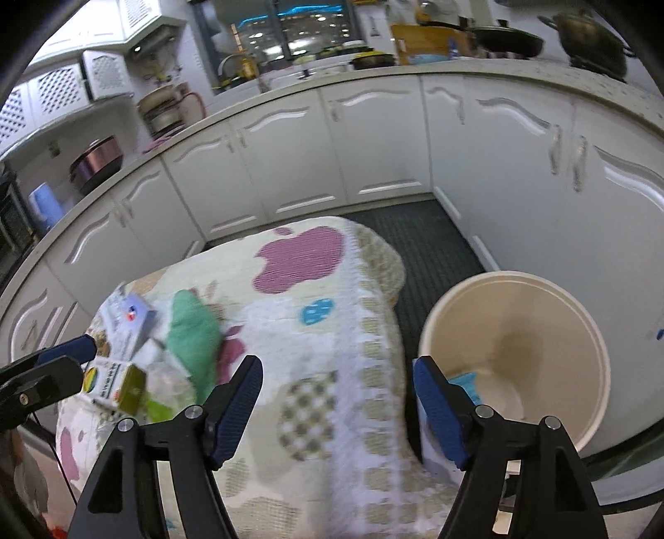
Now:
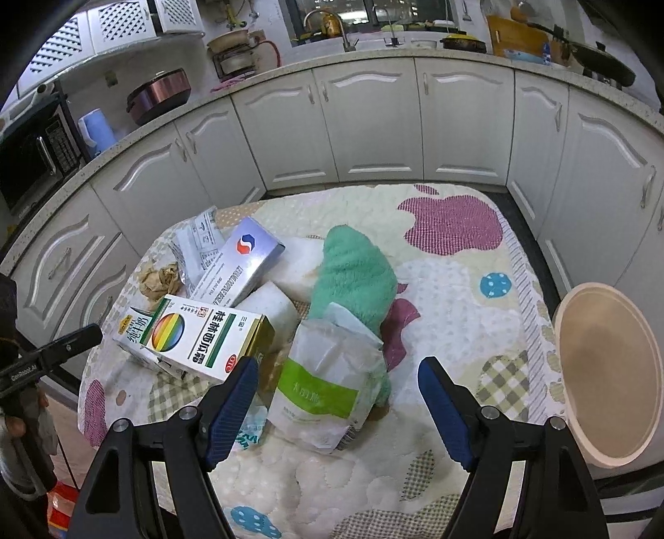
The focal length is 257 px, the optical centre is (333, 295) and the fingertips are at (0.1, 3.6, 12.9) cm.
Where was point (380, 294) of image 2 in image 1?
[200, 339]
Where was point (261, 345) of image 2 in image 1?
[137, 383]
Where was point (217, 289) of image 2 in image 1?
[121, 347]
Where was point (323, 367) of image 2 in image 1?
[156, 393]
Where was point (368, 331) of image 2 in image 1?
[181, 368]
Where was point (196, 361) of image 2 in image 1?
[102, 396]
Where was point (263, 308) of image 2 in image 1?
[141, 358]
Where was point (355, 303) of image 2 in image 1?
[183, 348]
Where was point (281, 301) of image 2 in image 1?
[155, 351]
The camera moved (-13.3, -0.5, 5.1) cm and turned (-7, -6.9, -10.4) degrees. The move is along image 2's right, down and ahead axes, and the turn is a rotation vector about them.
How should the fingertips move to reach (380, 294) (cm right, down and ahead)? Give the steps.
In image 1: (200, 339)
Lens distortion: too large to triangulate
Depth by eye ≈ 17.6 cm
Right of the camera = (x - centre x) * depth / focal length = (380 - 333) * 17.6 / 257 = 3.2 cm
Down from the camera = (y - centre y) * depth / focal length = (294 - 295) * 17.6 / 257 = -0.1 cm
From the fingertips = (right, down, depth) - fingertips = (3.2, -0.1, 17.6) - (0.1, 3.6, 12.9) = (3.1, -3.7, 4.7) cm
Between the fingers? no
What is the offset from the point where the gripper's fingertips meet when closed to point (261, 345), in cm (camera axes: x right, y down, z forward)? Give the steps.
In image 1: (137, 383)
Lens distortion: too large to triangulate
Depth by eye ≈ 16.2 cm
Right of the camera ≈ -4.7 cm
Down from the camera ≈ 3.3 cm
From the fingertips = (right, down, depth) - fingertips = (-4.7, 3.3, 16.2) - (0.1, 3.6, 12.9) = (-4.8, -0.3, 3.3) cm
Between the fingers? no
